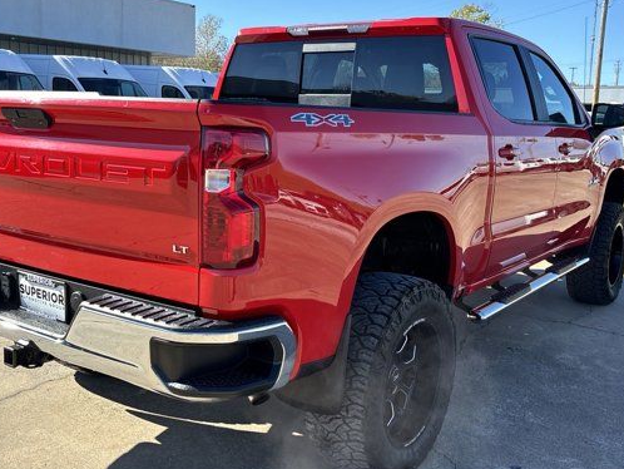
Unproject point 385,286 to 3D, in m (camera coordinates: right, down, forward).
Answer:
(0.31, 0.22, 2.79)

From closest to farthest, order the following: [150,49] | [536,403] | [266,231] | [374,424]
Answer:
[266,231] < [374,424] < [536,403] < [150,49]

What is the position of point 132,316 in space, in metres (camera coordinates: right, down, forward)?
(-0.60, 0.27, 2.20)

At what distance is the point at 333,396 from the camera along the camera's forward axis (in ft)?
8.30

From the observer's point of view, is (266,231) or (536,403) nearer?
(266,231)

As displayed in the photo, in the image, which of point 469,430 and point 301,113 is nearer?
point 301,113

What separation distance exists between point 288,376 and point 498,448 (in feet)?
4.99

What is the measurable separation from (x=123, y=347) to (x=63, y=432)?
51.6 inches

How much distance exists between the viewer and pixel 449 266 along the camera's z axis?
11.0 ft

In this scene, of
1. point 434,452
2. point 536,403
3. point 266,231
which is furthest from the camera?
point 536,403

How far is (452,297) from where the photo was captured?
343 cm

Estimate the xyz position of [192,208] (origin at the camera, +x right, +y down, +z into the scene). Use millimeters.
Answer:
(-395, -85, 2162)

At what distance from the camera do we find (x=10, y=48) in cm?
2378

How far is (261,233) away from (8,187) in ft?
4.03

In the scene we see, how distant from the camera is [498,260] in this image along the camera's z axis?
12.8 feet

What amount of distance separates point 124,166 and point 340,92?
6.85 feet

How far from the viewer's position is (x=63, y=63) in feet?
50.3

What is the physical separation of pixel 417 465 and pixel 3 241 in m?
2.07

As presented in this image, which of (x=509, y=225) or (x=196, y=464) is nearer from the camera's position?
(x=196, y=464)

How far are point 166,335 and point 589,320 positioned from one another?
4.33 meters

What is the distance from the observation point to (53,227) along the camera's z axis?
8.40 ft

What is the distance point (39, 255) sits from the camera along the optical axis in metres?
2.64

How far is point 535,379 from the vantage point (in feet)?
13.7
